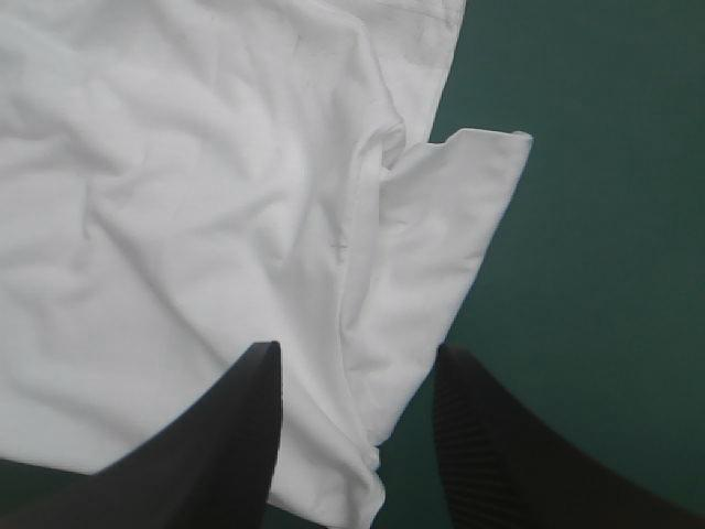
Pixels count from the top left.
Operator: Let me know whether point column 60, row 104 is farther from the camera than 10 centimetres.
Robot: yes
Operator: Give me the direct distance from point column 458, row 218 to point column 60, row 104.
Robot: 25.0 centimetres
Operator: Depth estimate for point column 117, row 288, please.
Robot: 32.6 centimetres
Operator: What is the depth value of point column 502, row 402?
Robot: 9.2 centimetres
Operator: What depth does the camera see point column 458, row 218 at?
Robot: 31.1 centimetres
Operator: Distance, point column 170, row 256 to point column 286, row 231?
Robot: 7.0 centimetres
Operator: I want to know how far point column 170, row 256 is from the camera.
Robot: 32.1 centimetres
